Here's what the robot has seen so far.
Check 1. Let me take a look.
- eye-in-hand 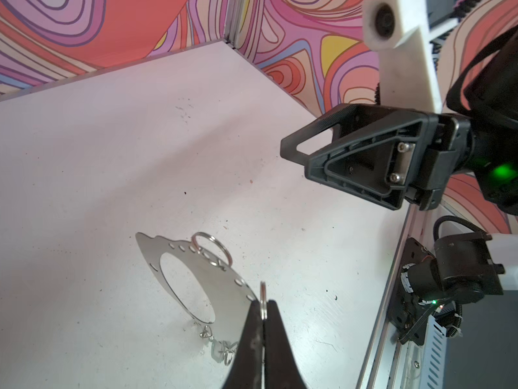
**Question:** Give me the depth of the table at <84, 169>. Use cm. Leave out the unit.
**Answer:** 35.8

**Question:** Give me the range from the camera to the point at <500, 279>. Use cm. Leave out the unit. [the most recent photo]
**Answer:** 30.0

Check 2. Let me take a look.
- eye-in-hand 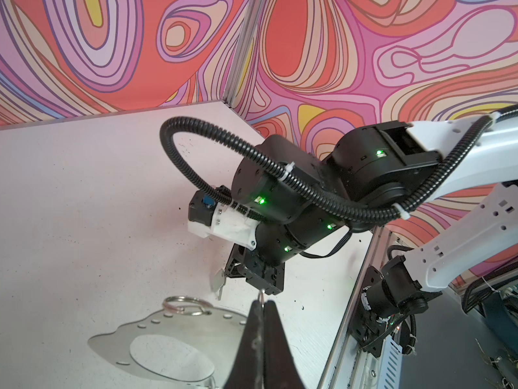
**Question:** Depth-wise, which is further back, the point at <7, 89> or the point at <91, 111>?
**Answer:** point at <91, 111>

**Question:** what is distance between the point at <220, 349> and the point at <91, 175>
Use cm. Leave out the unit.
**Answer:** 38.8

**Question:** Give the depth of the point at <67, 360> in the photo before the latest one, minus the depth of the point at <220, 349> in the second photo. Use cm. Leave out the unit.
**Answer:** -8.6

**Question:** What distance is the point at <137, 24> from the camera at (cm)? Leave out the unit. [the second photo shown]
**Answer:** 51.8

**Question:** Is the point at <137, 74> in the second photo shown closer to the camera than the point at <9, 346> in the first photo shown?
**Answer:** no

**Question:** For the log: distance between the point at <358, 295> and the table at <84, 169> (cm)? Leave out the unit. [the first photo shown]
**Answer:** 51.2

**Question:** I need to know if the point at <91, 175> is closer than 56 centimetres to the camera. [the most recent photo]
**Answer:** yes

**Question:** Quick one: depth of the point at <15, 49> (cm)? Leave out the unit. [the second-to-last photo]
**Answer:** 37.5

